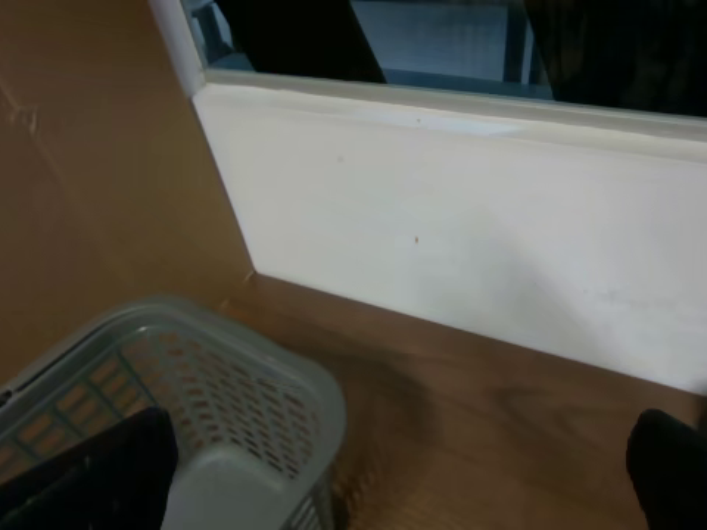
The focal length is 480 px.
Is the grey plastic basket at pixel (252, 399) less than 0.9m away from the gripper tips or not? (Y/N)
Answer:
Y
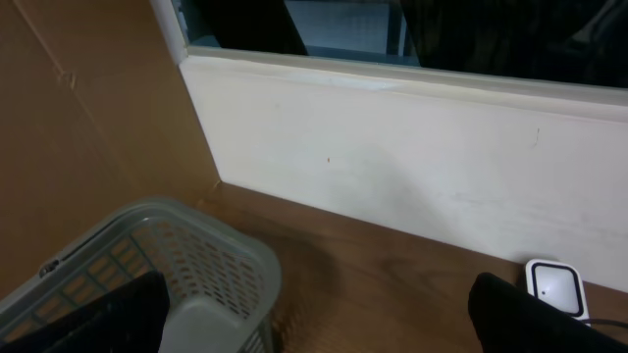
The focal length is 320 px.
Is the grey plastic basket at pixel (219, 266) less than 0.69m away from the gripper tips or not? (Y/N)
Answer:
Y
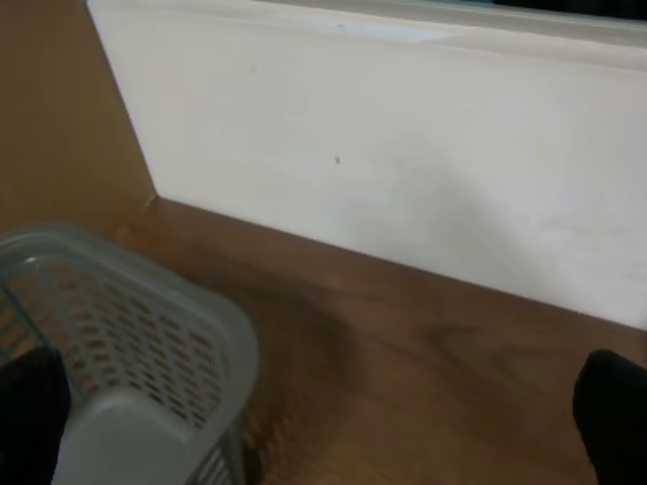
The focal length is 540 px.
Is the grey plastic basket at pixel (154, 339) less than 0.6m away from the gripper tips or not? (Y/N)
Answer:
Y
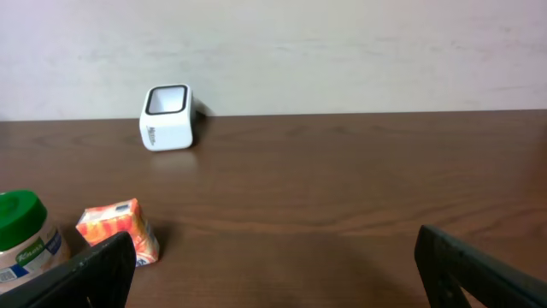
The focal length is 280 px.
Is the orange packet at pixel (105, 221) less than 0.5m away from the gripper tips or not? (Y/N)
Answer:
Y
